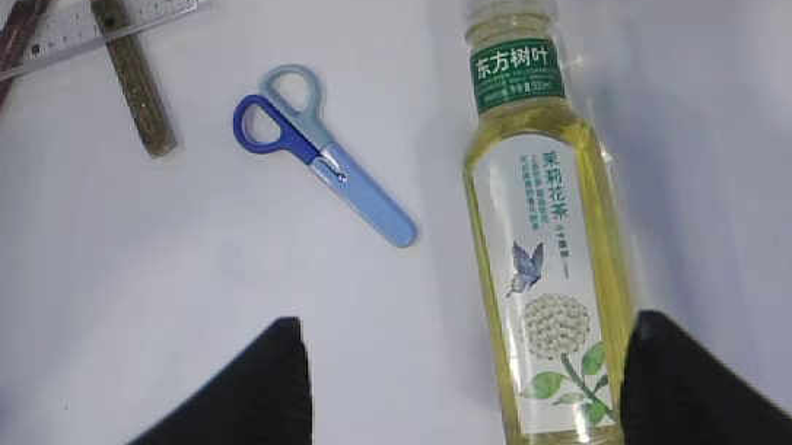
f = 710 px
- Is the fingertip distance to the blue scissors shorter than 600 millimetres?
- yes
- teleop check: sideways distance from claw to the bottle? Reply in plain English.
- Lining my fingers up with the bottle takes a sideways move of 34 millimetres right.
